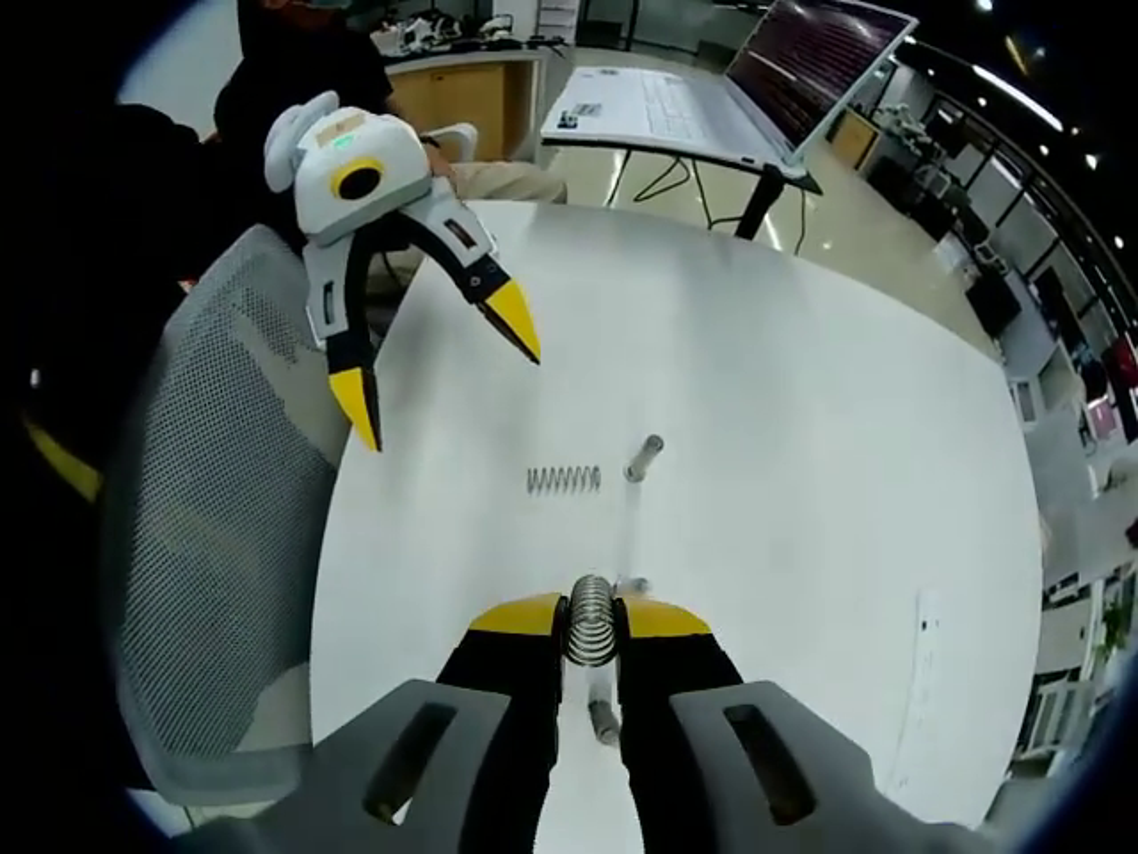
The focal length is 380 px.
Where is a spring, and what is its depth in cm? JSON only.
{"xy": [566, 479], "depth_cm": 27.6}
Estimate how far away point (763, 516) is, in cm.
27.7
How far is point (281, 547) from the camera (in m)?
0.22
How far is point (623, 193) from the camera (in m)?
1.66
